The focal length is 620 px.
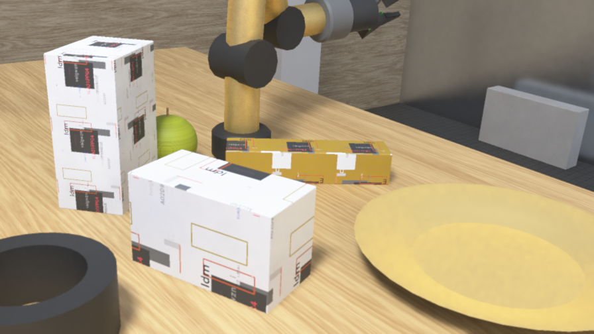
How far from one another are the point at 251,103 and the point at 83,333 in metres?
0.389

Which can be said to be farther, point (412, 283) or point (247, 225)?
point (412, 283)

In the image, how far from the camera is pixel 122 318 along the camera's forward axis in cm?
44.6

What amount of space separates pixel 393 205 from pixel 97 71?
0.304m

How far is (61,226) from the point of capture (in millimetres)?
570

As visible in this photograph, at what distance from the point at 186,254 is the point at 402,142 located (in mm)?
437

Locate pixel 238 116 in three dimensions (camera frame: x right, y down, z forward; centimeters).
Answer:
(-6.9, -5.9, 72.4)

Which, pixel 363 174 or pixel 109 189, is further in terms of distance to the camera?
pixel 363 174

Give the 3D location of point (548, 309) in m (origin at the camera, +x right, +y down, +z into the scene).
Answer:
(0.194, 0.110, 0.475)

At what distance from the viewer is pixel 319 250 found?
553mm

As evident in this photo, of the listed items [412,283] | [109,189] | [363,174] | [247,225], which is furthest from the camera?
[363,174]

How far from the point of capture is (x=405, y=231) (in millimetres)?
579

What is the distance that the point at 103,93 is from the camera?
0.552 meters

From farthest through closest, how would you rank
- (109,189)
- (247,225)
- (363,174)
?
(363,174)
(109,189)
(247,225)

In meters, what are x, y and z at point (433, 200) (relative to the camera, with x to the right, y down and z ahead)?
(0.139, 0.034, 0.630)

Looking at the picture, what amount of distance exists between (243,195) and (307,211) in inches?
2.11

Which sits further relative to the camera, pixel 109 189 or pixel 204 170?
pixel 109 189

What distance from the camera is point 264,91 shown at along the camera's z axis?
1052 mm

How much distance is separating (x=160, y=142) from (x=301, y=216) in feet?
0.853

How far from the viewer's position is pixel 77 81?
55.2 centimetres

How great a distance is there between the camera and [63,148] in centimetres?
57.9

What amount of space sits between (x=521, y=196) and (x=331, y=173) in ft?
0.661

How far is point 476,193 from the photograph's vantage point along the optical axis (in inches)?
25.30
